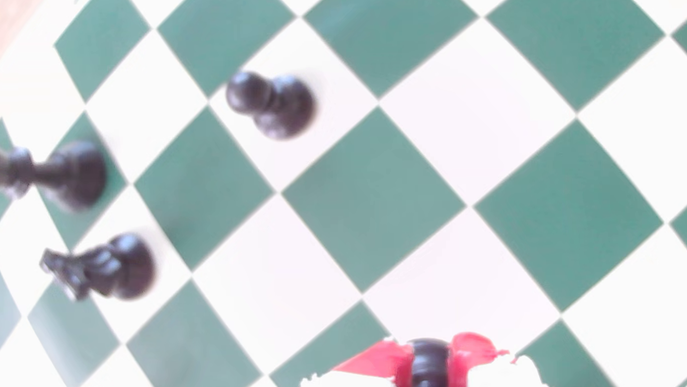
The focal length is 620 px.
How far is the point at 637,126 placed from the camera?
0.15m

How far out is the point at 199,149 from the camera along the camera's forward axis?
182 millimetres

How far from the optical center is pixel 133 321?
0.19 metres

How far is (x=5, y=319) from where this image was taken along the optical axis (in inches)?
8.13

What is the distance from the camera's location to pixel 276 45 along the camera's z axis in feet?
0.58

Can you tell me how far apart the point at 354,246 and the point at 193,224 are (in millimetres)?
51

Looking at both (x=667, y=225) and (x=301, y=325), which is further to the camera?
(x=301, y=325)

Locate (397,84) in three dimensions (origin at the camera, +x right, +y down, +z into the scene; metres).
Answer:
(0.014, -0.030, 0.165)

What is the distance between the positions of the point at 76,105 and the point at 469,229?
0.466 feet

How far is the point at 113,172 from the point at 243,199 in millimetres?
51

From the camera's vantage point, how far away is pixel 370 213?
165mm

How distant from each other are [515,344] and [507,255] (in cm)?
2.4

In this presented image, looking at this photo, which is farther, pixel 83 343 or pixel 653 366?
pixel 83 343

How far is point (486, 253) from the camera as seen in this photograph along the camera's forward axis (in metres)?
0.15

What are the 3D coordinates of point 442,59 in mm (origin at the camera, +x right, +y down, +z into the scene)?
(26, -37, 162)

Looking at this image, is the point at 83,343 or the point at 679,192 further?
the point at 83,343

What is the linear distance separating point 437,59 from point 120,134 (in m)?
0.10

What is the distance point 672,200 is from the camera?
0.464 ft

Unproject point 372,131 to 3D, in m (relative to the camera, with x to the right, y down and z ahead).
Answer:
(0.008, -0.017, 0.166)

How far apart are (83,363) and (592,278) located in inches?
6.60

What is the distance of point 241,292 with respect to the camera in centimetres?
17.5
